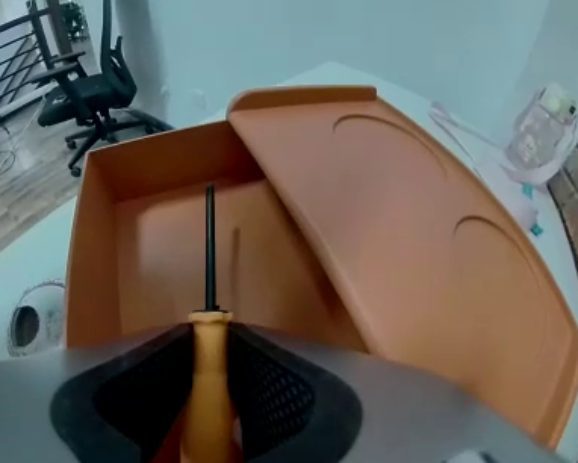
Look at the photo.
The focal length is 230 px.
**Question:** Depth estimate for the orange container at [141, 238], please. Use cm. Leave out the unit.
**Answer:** 13.8

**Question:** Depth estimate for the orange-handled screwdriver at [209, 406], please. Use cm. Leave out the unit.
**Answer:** 9.1

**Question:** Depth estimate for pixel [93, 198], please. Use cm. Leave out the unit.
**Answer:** 10.4

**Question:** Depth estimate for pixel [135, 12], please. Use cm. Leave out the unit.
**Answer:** 73.0

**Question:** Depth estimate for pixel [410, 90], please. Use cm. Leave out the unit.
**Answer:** 58.6

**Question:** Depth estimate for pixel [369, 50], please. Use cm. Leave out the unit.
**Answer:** 56.7

